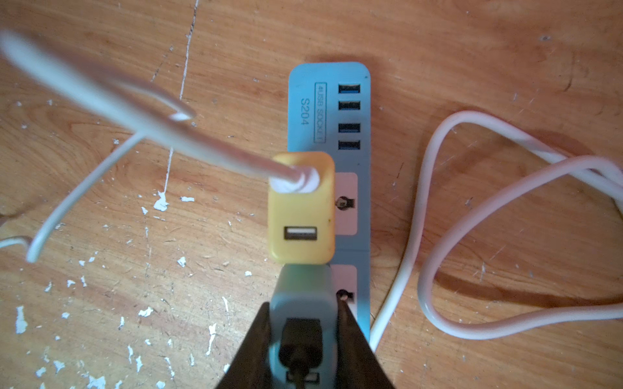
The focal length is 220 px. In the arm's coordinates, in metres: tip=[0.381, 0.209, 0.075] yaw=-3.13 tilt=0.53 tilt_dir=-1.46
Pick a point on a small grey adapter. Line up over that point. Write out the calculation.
Small grey adapter: pixel (303, 296)
Going straight down, the gripper lands at: (306, 313)
Gap right in the picture: about 0.000 m
Gap up in the picture: about 0.013 m
Picture right, in the arm's axes = (cos(yaw), sin(yaw)) = (cos(-3.13), sin(-3.13)) = (-1.000, -0.012)
Picture up, in the arm's axes = (-sin(yaw), cos(yaw)) = (0.012, -1.000)
Move = gap right * picture right + gap up * picture up = 0.000 * (-1.000, -0.012) + 0.013 * (0.012, -1.000) = (0.000, -0.013) m
Target = tip + move = (0.381, 0.209) + (0.000, -0.013) = (0.381, 0.196) m
Distance to move = sqrt(0.000^2 + (-0.013)^2) = 0.013 m
Lined up already (within 0.02 m)? 0.013 < 0.02, so yes
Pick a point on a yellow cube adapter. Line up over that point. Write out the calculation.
Yellow cube adapter: pixel (302, 219)
Going straight down, the gripper lands at: (306, 313)
Gap right in the picture: about -0.002 m
Gap up in the picture: about 0.039 m
Picture right, in the arm's axes = (cos(yaw), sin(yaw)) = (cos(-3.13), sin(-3.13)) = (-1.000, -0.012)
Picture up, in the arm's axes = (-sin(yaw), cos(yaw)) = (0.012, -1.000)
Move = gap right * picture right + gap up * picture up = -0.002 * (-1.000, -0.012) + 0.039 * (0.012, -1.000) = (0.002, -0.039) m
Target = tip + move = (0.381, 0.209) + (0.002, -0.039) = (0.383, 0.170) m
Distance to move = sqrt(0.002^2 + (-0.039)^2) = 0.039 m
Lined up already (within 0.02 m)? 0.039 >= 0.02, so no
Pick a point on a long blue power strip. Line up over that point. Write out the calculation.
Long blue power strip: pixel (303, 100)
Going straight down, the gripper lands at: (306, 313)
Gap right in the picture: about -0.004 m
Gap up in the picture: about 0.103 m
Picture right, in the arm's axes = (cos(yaw), sin(yaw)) = (cos(-3.13), sin(-3.13)) = (-1.000, -0.012)
Picture up, in the arm's axes = (-sin(yaw), cos(yaw)) = (0.012, -1.000)
Move = gap right * picture right + gap up * picture up = -0.004 * (-1.000, -0.012) + 0.103 * (0.012, -1.000) = (0.005, -0.103) m
Target = tip + move = (0.381, 0.209) + (0.005, -0.103) = (0.386, 0.106) m
Distance to move = sqrt(0.005^2 + (-0.103)^2) = 0.103 m
Lined up already (within 0.02 m)? 0.103 >= 0.02, so no
